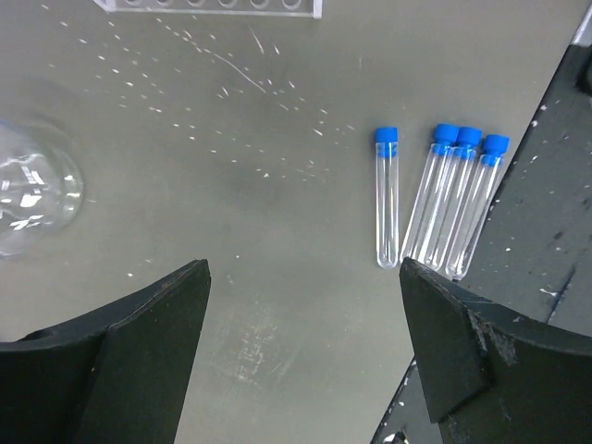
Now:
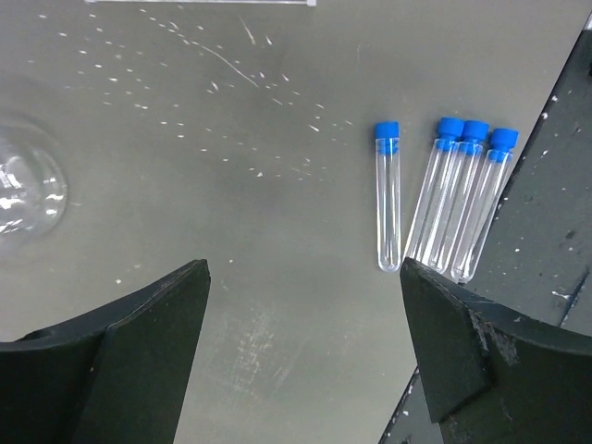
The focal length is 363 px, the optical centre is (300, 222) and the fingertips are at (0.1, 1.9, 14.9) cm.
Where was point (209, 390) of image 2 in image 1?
[214, 381]
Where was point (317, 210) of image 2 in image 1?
[320, 209]
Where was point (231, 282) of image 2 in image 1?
[237, 276]
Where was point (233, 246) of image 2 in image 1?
[239, 242]
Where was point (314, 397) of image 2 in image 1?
[314, 388]
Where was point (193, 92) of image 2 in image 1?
[205, 97]
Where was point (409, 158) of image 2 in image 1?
[407, 161]
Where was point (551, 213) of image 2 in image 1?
[540, 214]
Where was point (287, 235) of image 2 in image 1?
[290, 233]
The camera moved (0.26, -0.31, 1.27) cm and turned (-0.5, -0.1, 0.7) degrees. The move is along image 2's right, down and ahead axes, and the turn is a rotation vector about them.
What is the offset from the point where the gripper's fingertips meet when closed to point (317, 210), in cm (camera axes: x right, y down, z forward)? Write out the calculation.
In image 1: (320, 209)
Lens distortion: small
Corrected for the turn = (320, 209) rotated by (0.5, 0.1, -0.7) degrees = (320, 206)
Disparity in y = 206 - 210 = -4 px, too small to triangulate
Estimated depth ≈ 21.4 cm
Right of the camera = (x - centre x) × depth / focal length = (317 - 300) × 21.4 / 363 = 1.0 cm
Down from the camera = (y - centre y) × depth / focal length = (210 - 222) × 21.4 / 363 = -0.7 cm
Offset = (right, down, depth) - fingertips = (1.0, -0.7, 21.4) - (0.1, 1.9, 14.9) = (0.9, -2.6, 6.5) cm
Between the fingers? no
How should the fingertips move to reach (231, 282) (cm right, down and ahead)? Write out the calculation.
In image 1: (237, 276)
Lens distortion: small
Corrected for the turn = (237, 276) rotated by (0.5, 0.1, -0.7) degrees = (238, 274)
Disparity in y = 274 - 282 = -8 px, too small to triangulate
Estimated depth ≈ 22.2 cm
Right of the camera = (x - centre x) × depth / focal length = (231 - 300) × 22.2 / 363 = -4.2 cm
Down from the camera = (y - centre y) × depth / focal length = (282 - 222) × 22.2 / 363 = 3.7 cm
Offset = (right, down, depth) - fingertips = (-4.2, 3.7, 22.2) - (0.1, 1.9, 14.9) = (-4.3, 1.8, 7.3) cm
Between the fingers? no
